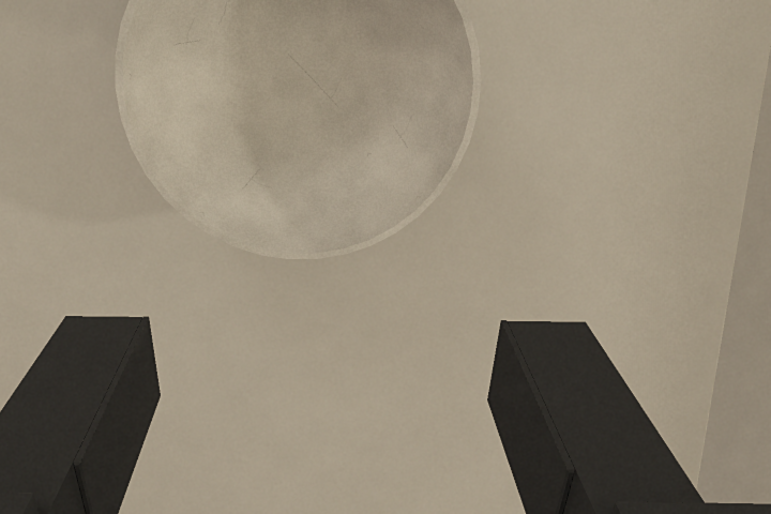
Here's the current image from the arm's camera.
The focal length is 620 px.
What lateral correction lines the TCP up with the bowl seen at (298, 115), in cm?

left 1.3 centimetres

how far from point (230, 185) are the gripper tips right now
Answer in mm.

188 millimetres

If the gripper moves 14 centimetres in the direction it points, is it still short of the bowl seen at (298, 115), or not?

yes

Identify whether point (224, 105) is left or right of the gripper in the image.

left

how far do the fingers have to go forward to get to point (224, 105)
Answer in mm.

196 millimetres

